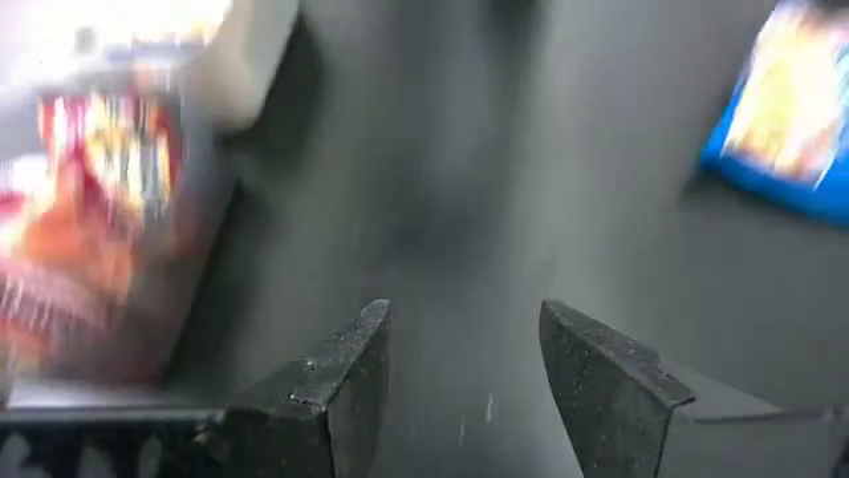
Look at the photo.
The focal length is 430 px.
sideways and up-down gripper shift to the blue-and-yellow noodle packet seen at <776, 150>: Right 18.9 centimetres and up 2.2 centimetres.
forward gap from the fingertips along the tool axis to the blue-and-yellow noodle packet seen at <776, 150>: 15.2 centimetres.
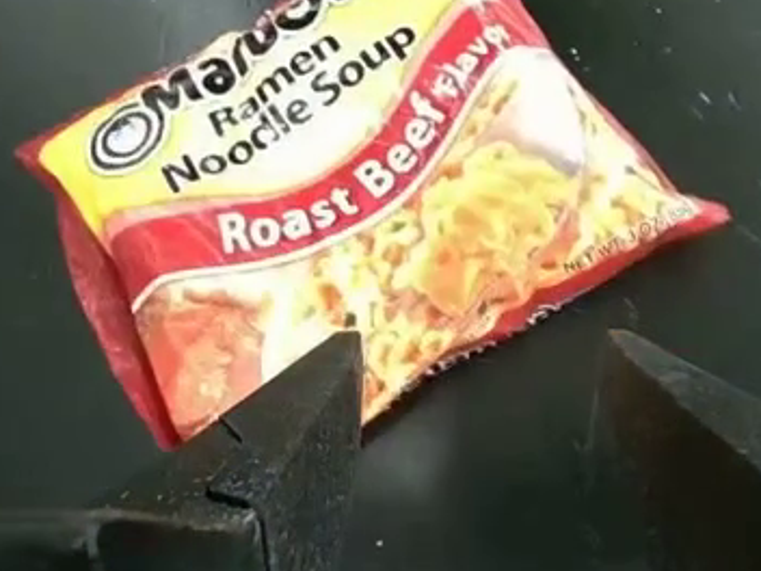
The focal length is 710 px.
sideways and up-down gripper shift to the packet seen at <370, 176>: Left 2.4 centimetres and up 1.5 centimetres.
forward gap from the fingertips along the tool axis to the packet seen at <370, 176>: 5.9 centimetres.
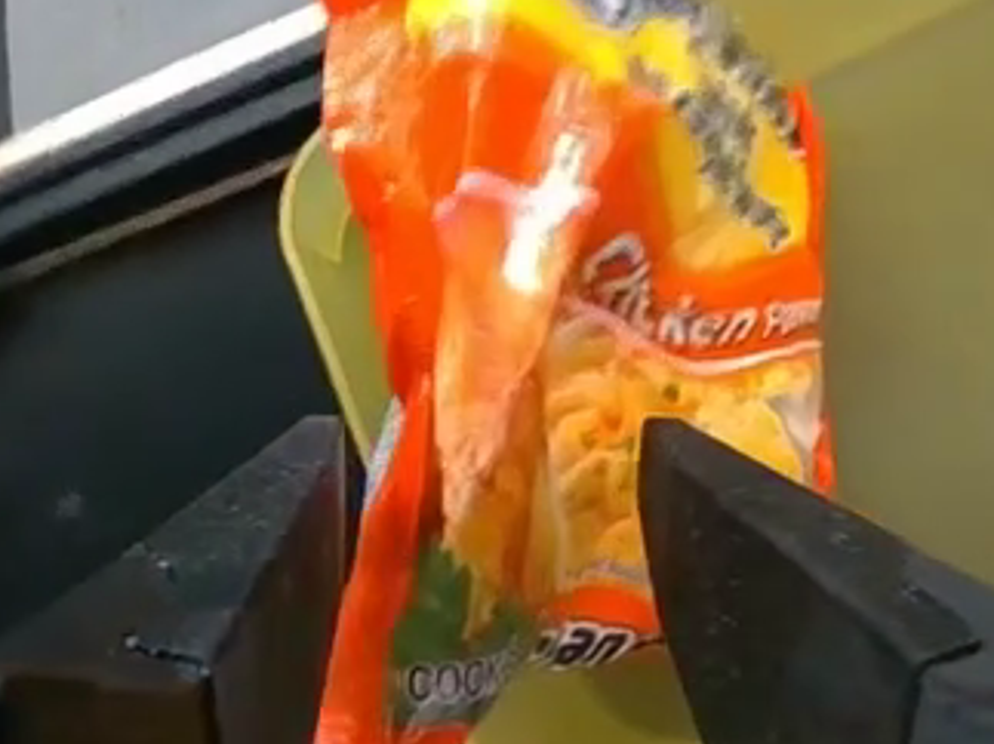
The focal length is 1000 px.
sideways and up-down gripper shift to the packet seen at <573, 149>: Right 0.9 centimetres and up 3.1 centimetres.
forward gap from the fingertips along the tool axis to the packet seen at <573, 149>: 1.5 centimetres.
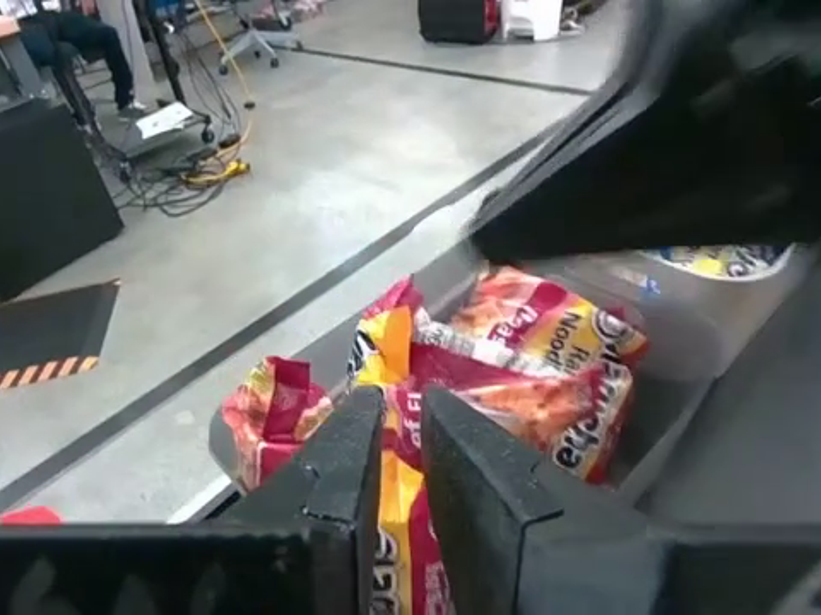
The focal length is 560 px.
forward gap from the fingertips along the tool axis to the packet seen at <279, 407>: 6.6 centimetres.
